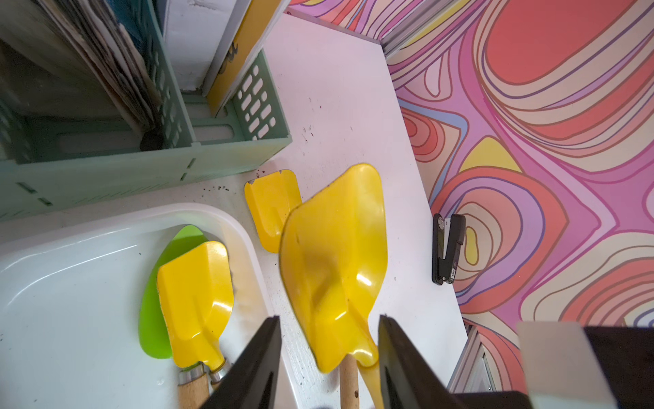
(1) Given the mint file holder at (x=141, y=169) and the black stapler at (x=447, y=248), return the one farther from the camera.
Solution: It would be the black stapler.
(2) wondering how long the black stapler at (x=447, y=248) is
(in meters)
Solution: Approximately 0.141 meters.
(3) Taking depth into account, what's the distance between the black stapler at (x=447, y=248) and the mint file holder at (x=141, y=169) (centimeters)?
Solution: Straight line: 54.8 centimeters.
